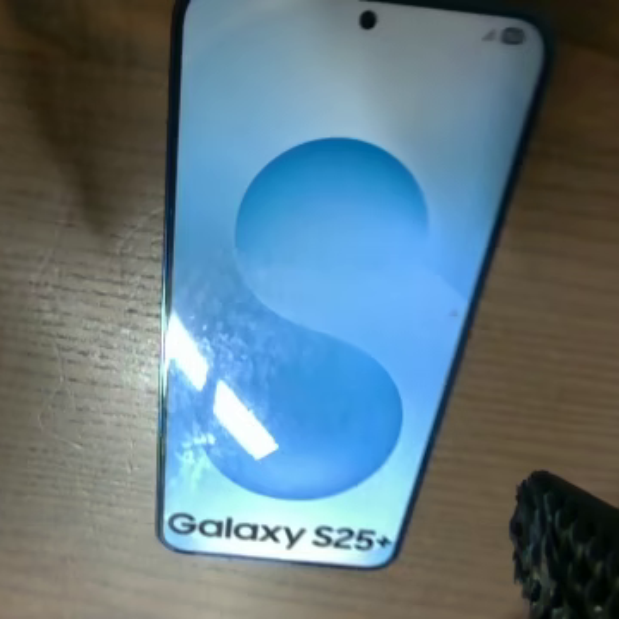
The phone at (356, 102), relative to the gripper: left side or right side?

right

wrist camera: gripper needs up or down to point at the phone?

up

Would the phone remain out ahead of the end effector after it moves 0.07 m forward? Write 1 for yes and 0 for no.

0

